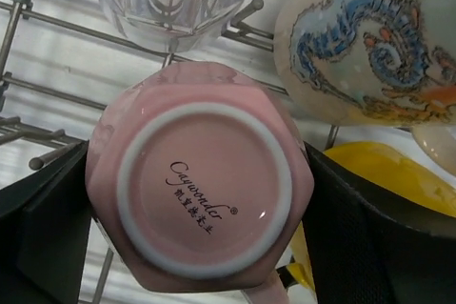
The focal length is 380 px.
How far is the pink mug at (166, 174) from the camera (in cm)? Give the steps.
Real size: about 6.4 cm
Endpoints: (88, 158), (306, 205)
Size in pixels = sqrt((306 - 88)^2 + (205 - 158)^2) = 223 px
Depth = focal length * real size / size in pixels = 380 * 6.4 / 223 = 10.9 cm
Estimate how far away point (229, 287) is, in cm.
10.8
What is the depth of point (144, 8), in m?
0.147
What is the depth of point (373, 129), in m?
0.258
